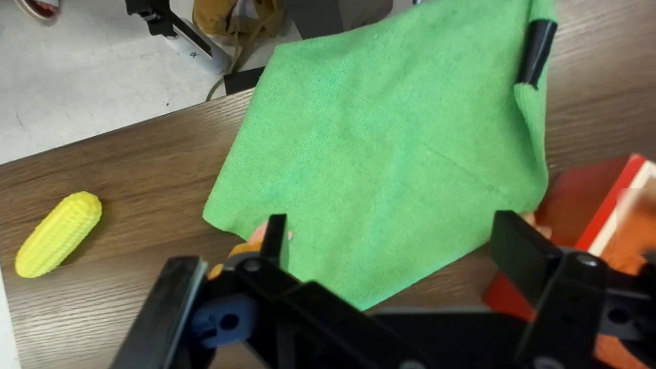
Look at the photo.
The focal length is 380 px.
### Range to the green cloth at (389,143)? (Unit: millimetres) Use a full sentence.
The scene depth at the green cloth at (389,143) is 290 millimetres.

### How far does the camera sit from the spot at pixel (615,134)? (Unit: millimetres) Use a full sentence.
In camera coordinates, the spot at pixel (615,134) has a depth of 278 millimetres.

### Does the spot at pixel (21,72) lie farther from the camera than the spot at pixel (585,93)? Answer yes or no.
yes

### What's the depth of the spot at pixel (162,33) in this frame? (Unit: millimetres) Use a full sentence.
The range from the camera to the spot at pixel (162,33) is 378 millimetres.

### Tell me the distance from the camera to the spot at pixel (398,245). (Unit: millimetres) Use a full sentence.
As far as I can tell, the spot at pixel (398,245) is 288 millimetres from the camera.

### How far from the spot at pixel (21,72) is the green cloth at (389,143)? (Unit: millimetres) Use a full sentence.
The vector from the green cloth at (389,143) to the spot at pixel (21,72) has a length of 1330 millimetres.

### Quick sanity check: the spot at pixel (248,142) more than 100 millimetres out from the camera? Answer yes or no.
yes

